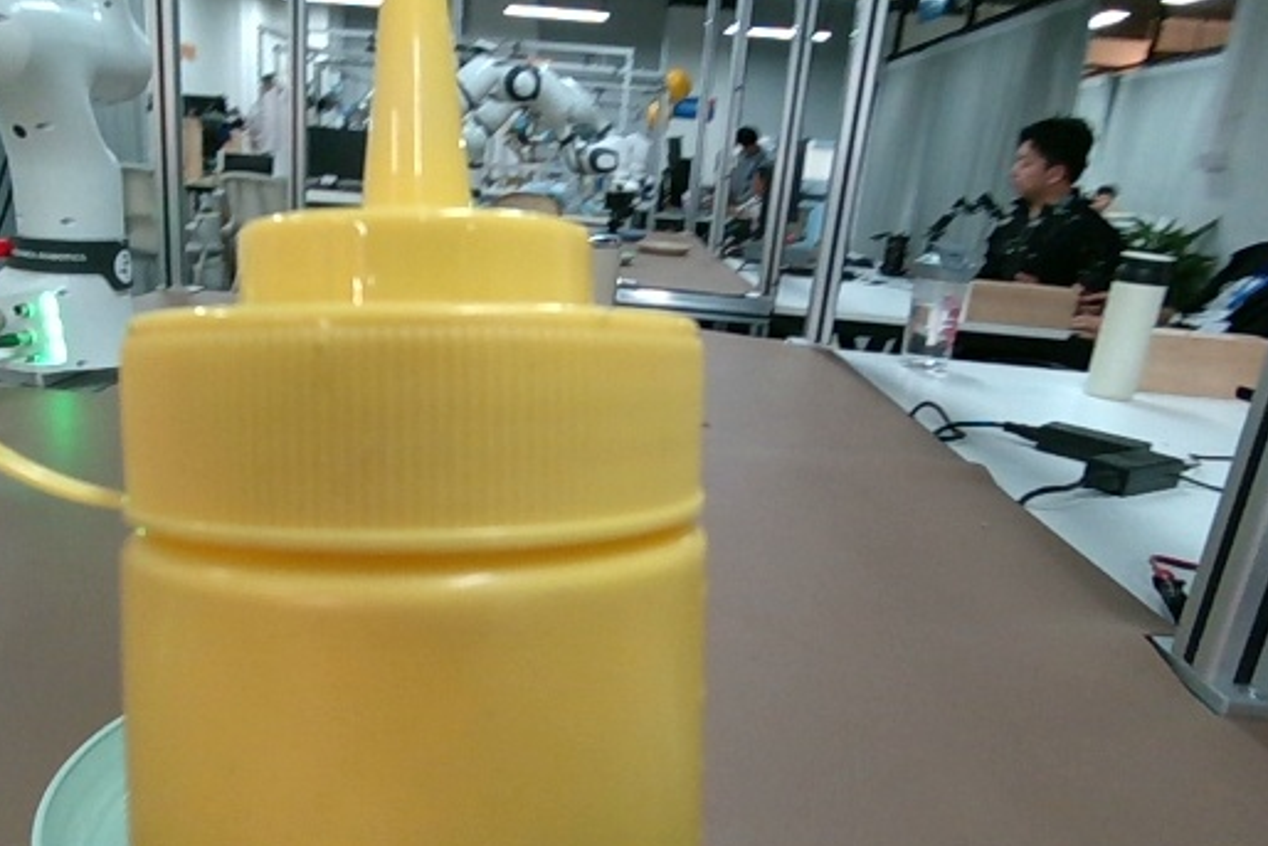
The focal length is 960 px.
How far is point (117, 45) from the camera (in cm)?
100.6
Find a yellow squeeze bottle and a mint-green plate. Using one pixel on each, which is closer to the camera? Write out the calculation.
Yellow squeeze bottle: at (415, 637), depth: about 7.7 cm
Mint-green plate: at (77, 820), depth: about 35.0 cm
Compare the depths: 7.7 < 35.0
Answer: yellow squeeze bottle
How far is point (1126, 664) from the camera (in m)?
0.579
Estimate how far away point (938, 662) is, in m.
0.564
